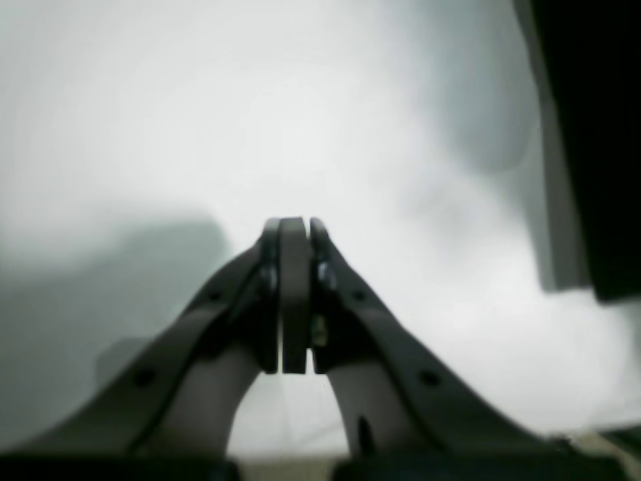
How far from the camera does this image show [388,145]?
0.154m

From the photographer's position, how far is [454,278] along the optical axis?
160mm

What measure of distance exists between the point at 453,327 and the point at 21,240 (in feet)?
0.621

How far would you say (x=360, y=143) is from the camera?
15.3cm

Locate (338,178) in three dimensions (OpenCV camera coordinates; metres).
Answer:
(0.007, -0.026, 0.153)

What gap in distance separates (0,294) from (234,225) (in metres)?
0.107

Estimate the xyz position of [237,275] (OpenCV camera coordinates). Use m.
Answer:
(-0.021, 0.009, 0.089)

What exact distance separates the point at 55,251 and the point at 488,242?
7.28 inches

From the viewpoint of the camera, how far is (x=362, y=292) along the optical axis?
86mm

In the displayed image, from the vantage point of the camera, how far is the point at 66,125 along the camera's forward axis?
0.470 ft

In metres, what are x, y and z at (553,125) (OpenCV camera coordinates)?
(0.096, -0.048, 0.160)

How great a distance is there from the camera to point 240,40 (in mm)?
146

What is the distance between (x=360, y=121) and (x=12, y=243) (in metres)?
0.157

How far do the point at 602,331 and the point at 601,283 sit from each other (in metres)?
0.021

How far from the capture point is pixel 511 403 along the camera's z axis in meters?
0.164

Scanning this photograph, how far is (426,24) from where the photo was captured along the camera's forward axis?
153mm

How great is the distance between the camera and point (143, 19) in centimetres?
14.3

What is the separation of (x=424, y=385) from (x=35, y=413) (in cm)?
17.6
